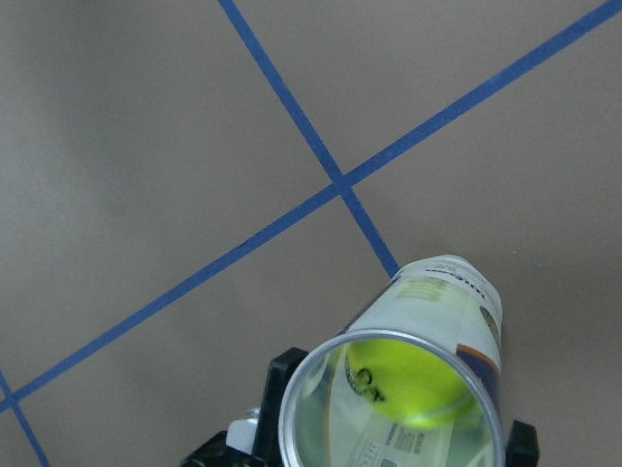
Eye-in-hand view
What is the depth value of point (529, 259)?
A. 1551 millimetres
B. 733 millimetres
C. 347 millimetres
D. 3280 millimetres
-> C
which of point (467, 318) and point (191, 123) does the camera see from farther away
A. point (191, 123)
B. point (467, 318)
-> A
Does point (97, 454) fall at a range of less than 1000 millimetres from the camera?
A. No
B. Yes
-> B
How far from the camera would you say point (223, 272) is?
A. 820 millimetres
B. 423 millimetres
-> B
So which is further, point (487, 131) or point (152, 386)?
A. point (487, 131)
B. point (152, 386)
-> B
